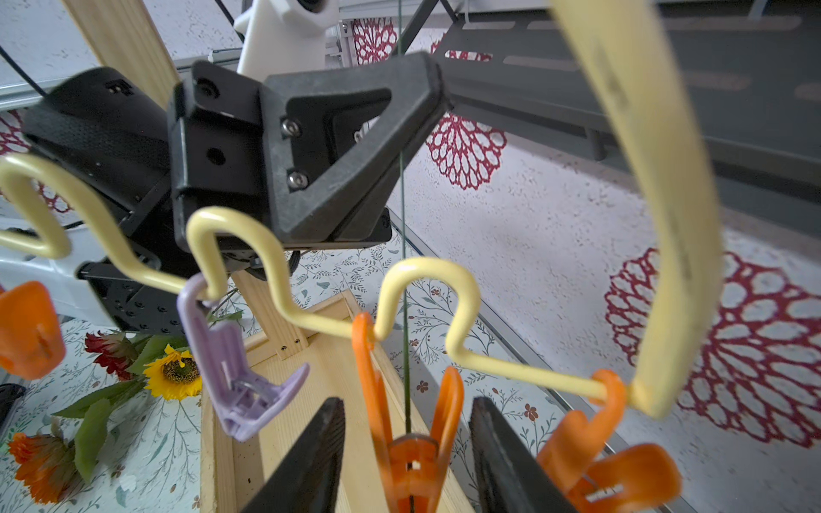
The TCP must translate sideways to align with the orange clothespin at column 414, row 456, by 0.2 cm to the right.
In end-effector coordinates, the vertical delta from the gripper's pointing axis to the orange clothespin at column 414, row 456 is 0.5 cm down.
